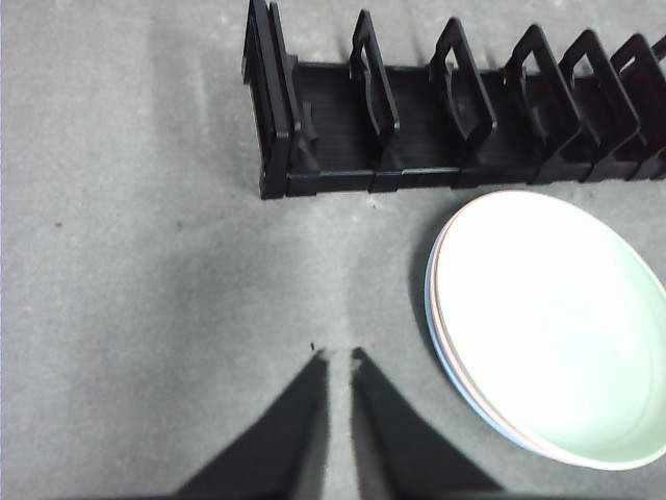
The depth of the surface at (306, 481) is 0.086 m.
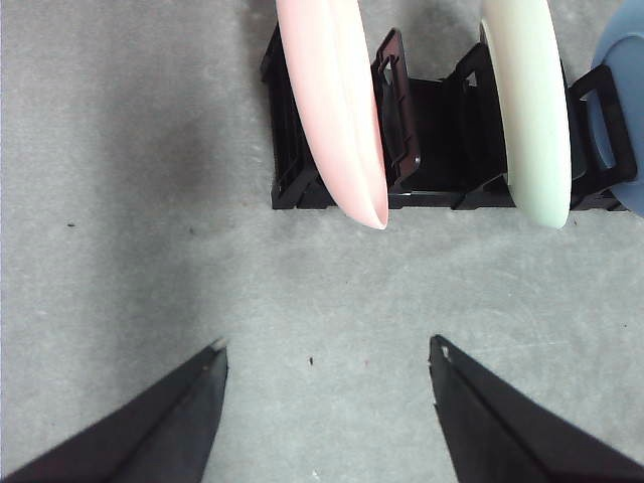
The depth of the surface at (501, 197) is 0.393 m.
